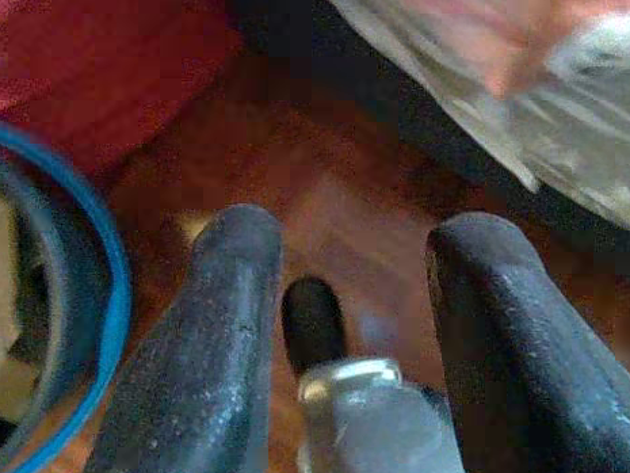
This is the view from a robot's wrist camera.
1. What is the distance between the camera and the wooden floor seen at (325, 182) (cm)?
69.6 centimeters
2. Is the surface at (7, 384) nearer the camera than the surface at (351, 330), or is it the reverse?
the surface at (7, 384)
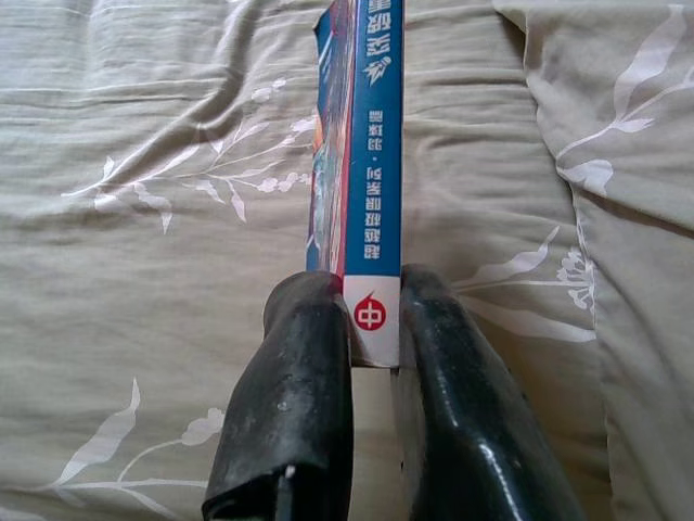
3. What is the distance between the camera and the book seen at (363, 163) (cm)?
9.9 centimeters
